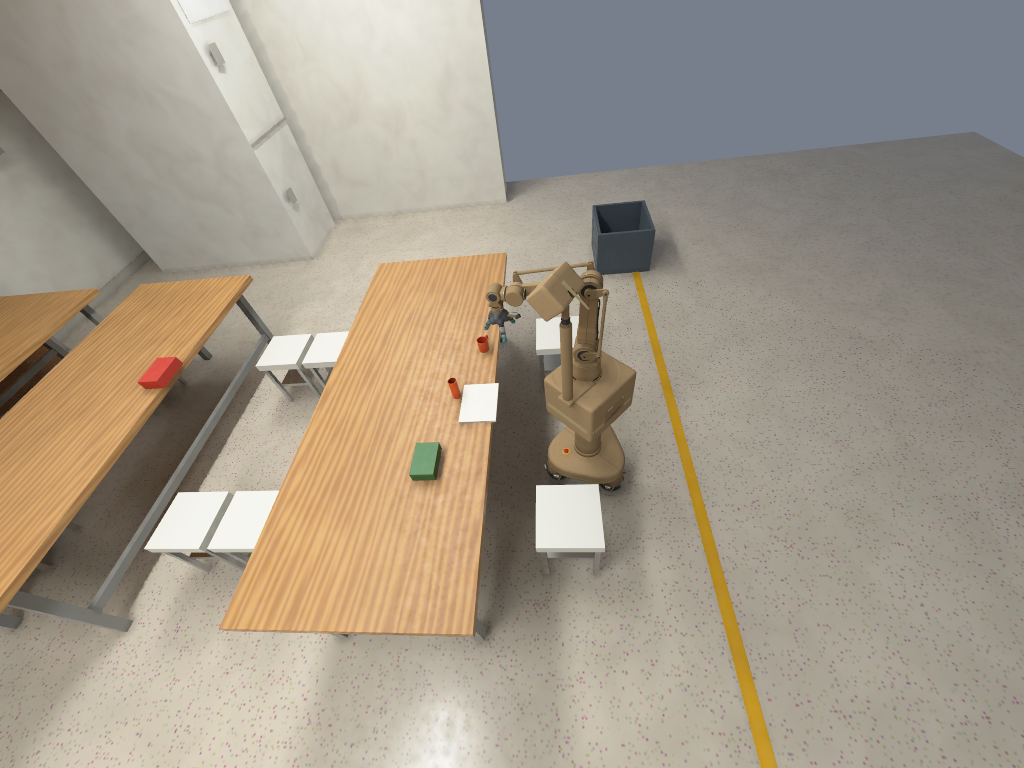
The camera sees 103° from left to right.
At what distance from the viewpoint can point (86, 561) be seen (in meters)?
2.815

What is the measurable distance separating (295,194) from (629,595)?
5.343m

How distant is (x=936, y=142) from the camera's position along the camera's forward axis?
516.5 cm

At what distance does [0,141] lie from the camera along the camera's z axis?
421.3 cm

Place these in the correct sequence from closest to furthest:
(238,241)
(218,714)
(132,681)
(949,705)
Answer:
(949,705) < (218,714) < (132,681) < (238,241)

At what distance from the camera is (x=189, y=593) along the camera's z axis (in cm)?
258.4

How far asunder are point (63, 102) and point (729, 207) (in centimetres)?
690.9

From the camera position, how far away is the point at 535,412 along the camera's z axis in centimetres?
317.7

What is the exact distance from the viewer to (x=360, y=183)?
538.9cm

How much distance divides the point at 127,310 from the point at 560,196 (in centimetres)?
472.5

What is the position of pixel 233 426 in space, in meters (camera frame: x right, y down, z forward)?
(-2.359, 0.360, 3.466)

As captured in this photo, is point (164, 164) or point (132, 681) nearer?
point (132, 681)

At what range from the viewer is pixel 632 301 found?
3889 millimetres

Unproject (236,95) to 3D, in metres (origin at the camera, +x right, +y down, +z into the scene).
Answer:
(-2.687, -2.814, 3.991)

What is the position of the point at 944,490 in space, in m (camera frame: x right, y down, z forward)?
(2.576, 0.634, 2.437)

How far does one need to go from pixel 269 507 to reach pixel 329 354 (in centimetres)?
124.9

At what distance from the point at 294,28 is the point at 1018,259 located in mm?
7221

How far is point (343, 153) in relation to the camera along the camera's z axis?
5114 millimetres

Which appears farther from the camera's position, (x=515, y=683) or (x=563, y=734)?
(x=515, y=683)

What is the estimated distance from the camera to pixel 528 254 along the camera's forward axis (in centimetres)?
463.0

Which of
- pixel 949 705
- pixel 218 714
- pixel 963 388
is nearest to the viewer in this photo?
pixel 949 705

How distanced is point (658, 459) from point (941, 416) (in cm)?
190.7

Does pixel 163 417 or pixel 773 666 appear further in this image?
pixel 163 417
